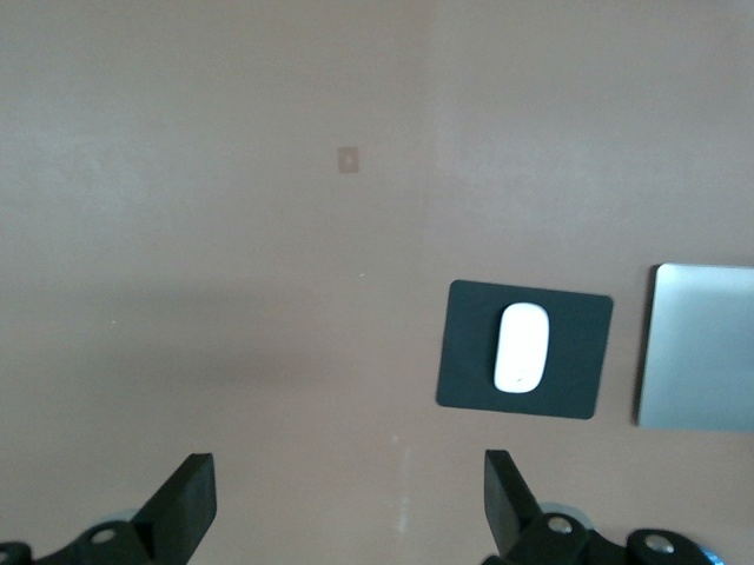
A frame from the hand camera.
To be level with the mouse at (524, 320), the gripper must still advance 15.3 inches.
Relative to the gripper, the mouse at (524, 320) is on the right.
